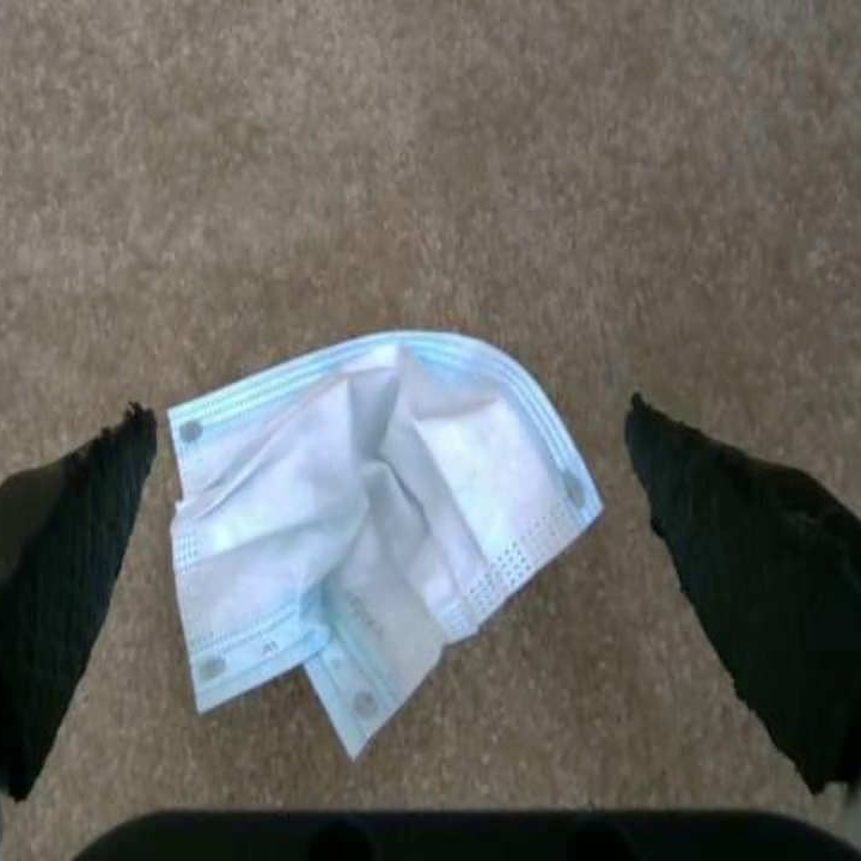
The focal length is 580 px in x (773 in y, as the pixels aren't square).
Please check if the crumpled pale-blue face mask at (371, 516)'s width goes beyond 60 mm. yes
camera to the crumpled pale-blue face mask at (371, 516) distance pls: roughly 177 mm
